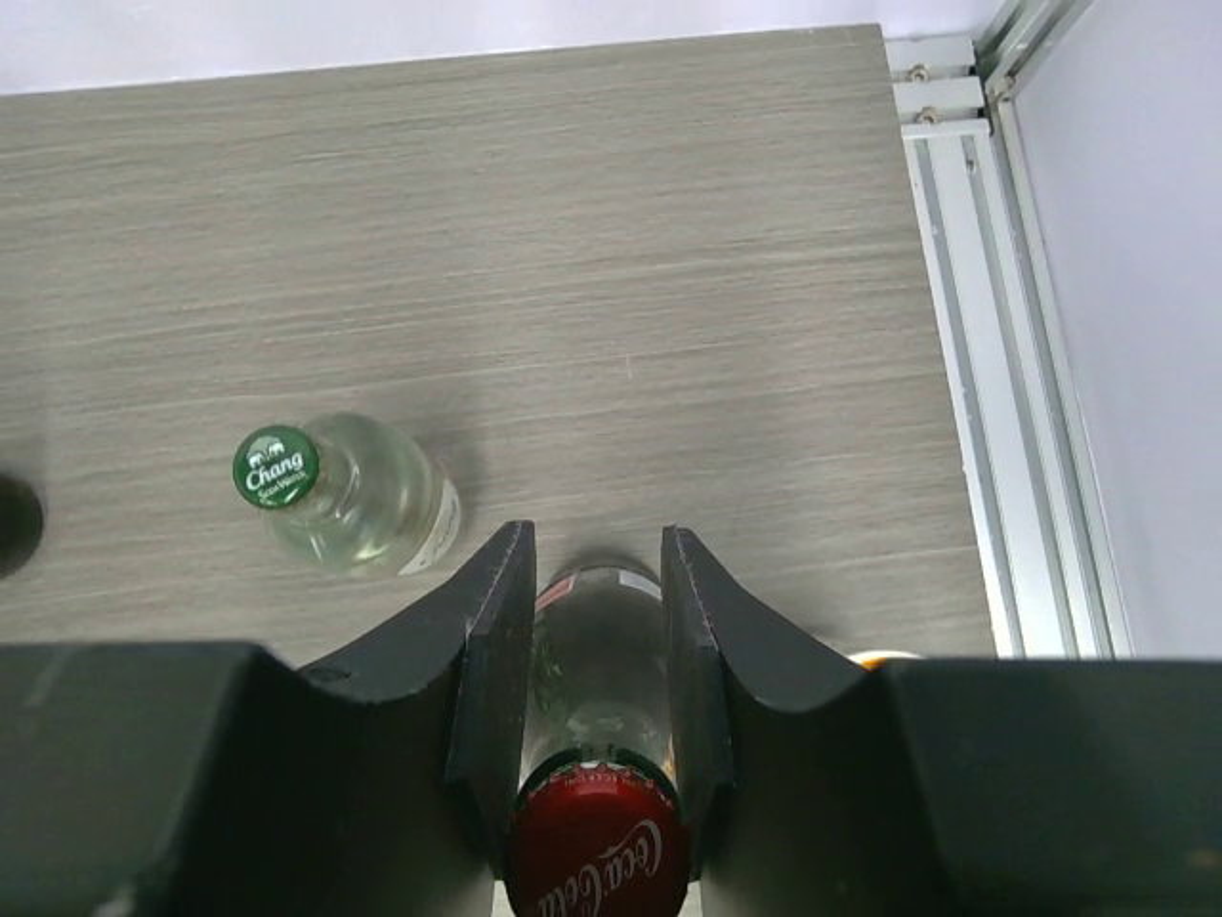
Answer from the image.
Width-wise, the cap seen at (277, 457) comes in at 2.6 cm.
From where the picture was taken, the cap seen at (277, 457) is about 23.2 cm away.
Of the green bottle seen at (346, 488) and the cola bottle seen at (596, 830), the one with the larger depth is the green bottle.
